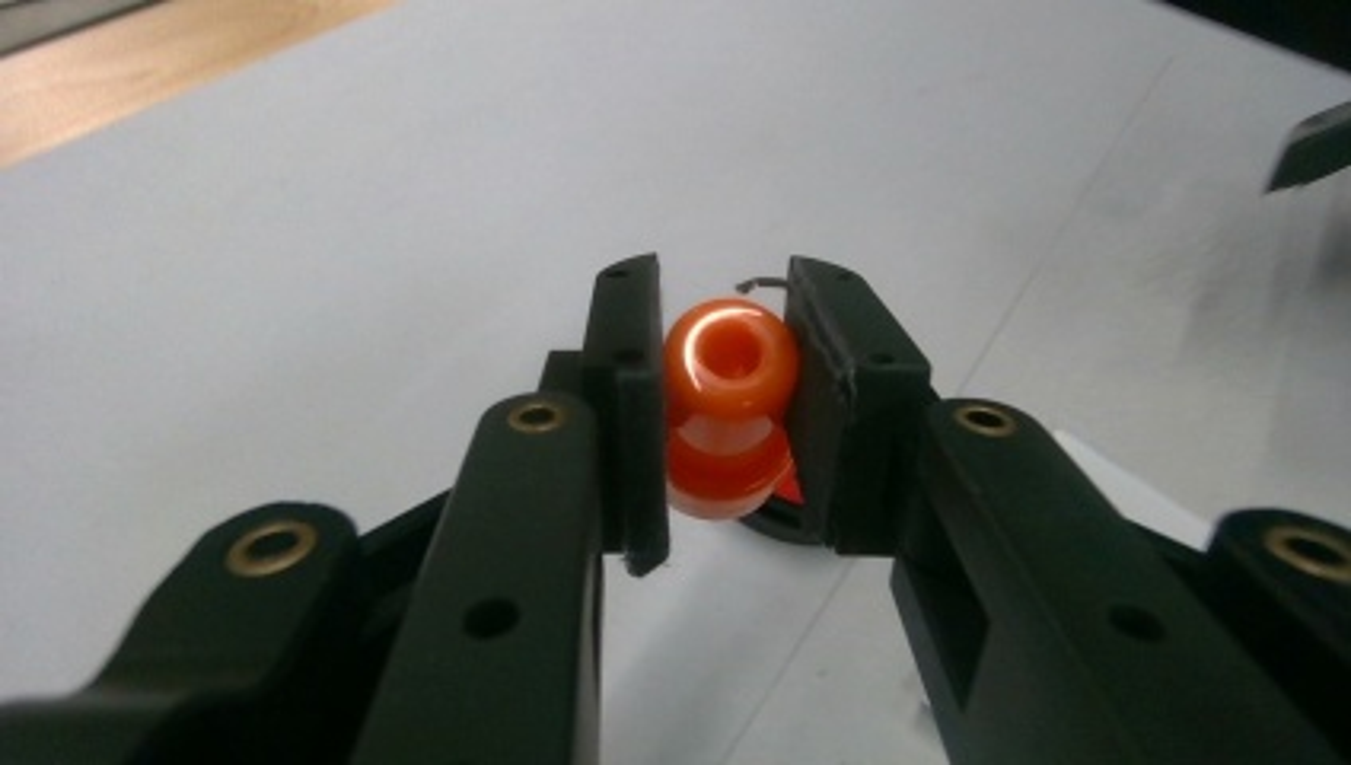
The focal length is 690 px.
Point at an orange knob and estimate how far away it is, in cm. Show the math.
Pixel: (728, 342)
Edge pixels: (731, 301), (731, 517)
Span in pixels = 517 − 301 = 216 px
Physical span ≈ 3.4 cm
Distance = focal length × physical span / span in pixels = 690 × 3.4 / 216 = 10.9 cm
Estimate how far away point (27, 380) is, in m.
0.184
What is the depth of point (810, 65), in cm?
32.2
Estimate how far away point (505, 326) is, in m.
0.216
